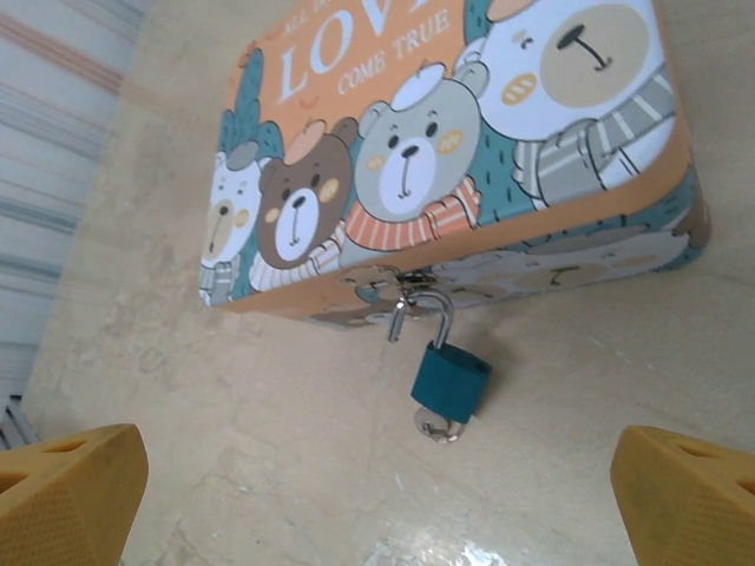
What's the planar correction from the current tool axis to the rectangular printed tin seen at (x=471, y=142) in centimetres? No need to be exact. Write numbers in words. right: two centimetres, then up: five centimetres
Is the robot's tool lined up with the boxy teal padlock seen at (x=452, y=380), allowing 2 centimetres of error? Answer yes or no. no
Would a 4 centimetres advance of the TCP along its approach vector fall short of the boxy teal padlock seen at (x=452, y=380)? Answer yes or no. yes
Estimate how much forward motion is left before the fingertips draw even with the rectangular printed tin seen at (x=471, y=142). [centimetres] No need to be exact. Write numbers in words. five centimetres
